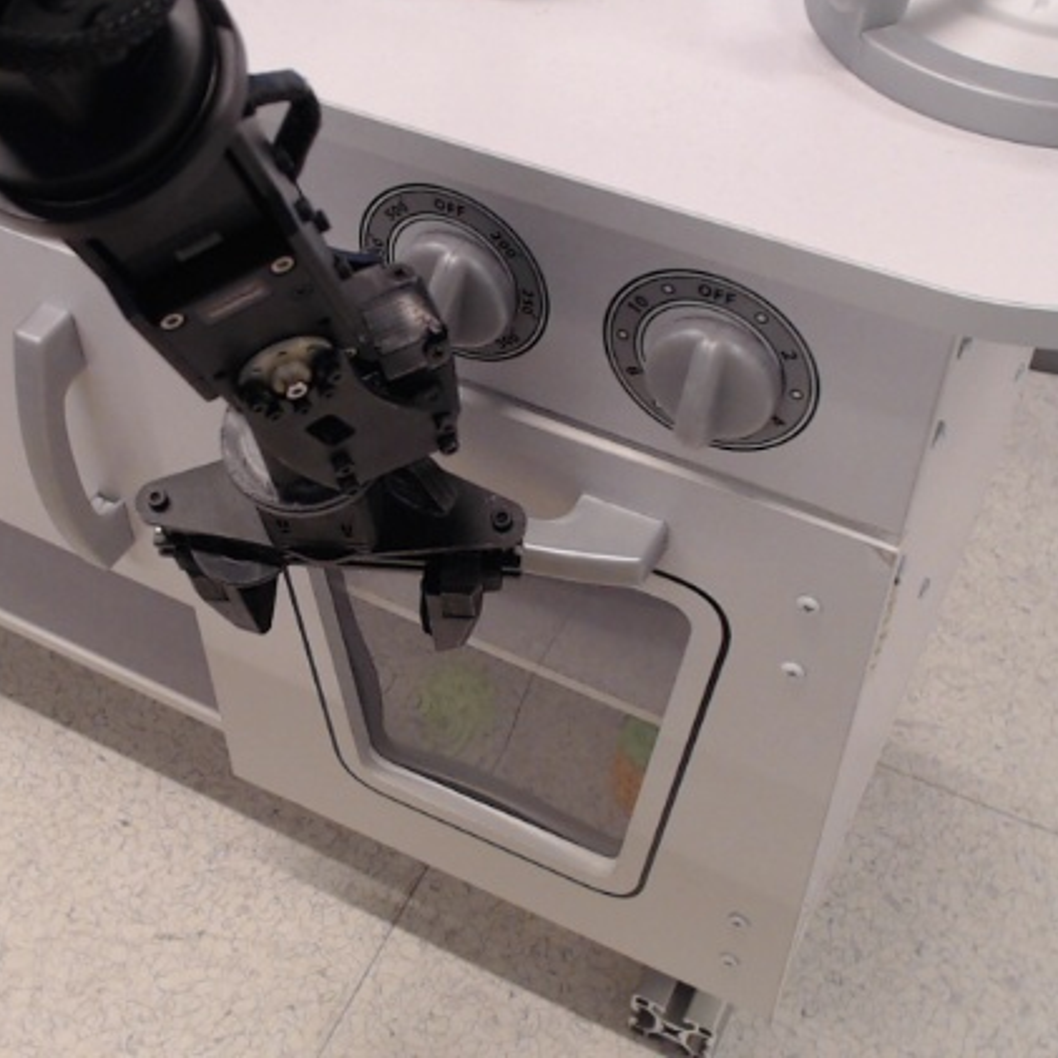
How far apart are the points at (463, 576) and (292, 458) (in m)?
0.098
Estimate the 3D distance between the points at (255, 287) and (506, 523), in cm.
14.4
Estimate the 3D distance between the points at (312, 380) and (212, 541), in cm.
12.7
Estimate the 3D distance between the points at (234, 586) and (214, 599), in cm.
1.4
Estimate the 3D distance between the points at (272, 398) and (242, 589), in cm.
13.6
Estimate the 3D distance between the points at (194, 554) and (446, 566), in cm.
6.9
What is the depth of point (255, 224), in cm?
26.4
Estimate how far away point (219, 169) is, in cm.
24.8
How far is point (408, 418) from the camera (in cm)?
32.6
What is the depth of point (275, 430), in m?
0.309
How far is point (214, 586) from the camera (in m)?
0.422
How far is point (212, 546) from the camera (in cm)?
41.5
